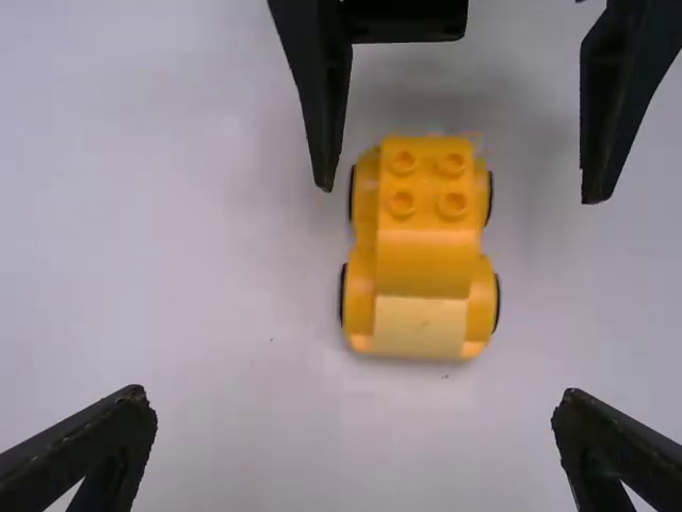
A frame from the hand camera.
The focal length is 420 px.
From the camera, how far is pixel <104, 269> in cm? No need to be exact. Answer: 20 cm
What is the distance between the camera and pixel <590, 432> in cm? No need to be exact. Answer: 8 cm
Give an estimate of the distance between pixel <104, 269> and pixel <212, 154>. Measure in cm. No need to be exact. Answer: 8 cm
Estimate depth: pixel <43, 202>. Measure in cm. No need to be exact. Answer: 22 cm
